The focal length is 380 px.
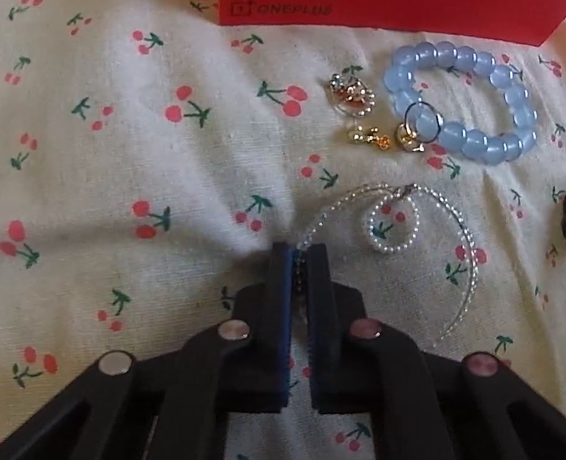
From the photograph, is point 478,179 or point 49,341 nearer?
point 49,341

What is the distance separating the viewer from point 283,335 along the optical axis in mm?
80

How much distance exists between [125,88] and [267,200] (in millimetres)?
61

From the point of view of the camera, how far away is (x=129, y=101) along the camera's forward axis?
0.375ft

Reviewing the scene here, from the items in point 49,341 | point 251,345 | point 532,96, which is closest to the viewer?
point 251,345

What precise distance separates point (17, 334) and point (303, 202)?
0.344ft

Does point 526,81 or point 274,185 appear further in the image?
point 526,81

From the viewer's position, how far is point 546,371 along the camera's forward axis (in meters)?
0.114

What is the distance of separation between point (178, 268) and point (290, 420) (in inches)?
2.20

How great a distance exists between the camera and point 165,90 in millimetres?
119

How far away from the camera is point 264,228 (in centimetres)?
11.8

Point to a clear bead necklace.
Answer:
[473, 265]

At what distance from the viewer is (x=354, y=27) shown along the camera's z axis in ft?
0.469

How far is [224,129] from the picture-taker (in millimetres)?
121

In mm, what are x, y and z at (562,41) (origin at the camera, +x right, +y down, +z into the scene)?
(166, -102, 159)

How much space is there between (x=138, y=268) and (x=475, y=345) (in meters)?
0.112

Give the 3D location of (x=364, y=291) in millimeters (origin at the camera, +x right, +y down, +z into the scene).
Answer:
(26, 20, 120)

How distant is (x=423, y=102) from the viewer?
13.7 centimetres
